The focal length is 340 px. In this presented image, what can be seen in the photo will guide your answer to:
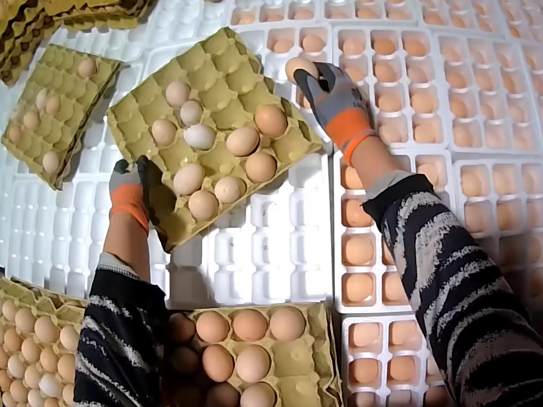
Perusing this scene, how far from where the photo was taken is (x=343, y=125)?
0.41m

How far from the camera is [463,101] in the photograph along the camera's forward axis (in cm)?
48.5

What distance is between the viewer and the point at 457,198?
0.45 m

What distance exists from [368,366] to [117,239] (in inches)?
15.67

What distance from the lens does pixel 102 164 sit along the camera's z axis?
0.58m

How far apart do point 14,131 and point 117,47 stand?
12.29 inches

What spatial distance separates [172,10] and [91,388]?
2.305ft

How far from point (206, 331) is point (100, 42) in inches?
26.75

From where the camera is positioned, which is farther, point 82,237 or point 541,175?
point 82,237

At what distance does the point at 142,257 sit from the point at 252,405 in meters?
0.23

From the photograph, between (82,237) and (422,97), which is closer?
(422,97)

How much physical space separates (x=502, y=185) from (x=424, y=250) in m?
0.27

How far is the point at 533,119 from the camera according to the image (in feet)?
1.45

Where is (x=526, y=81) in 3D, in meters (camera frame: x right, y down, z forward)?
(0.458, -0.220, 0.450)

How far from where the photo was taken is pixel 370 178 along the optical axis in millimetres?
394

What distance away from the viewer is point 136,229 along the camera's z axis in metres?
0.42

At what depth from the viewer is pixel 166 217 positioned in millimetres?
498

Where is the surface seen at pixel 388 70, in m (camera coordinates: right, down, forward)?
(0.200, -0.232, 0.526)

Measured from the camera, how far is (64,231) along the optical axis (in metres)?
0.57

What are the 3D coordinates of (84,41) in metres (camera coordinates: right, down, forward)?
(-0.483, -0.393, 0.676)
